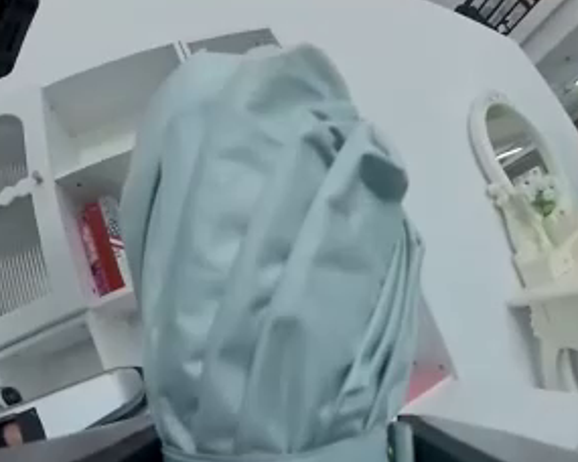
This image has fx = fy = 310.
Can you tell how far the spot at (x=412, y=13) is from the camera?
approximately 144.9 cm
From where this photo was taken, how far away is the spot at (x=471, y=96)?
approximately 130.4 cm
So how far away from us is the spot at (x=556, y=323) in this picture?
approximately 80.7 cm
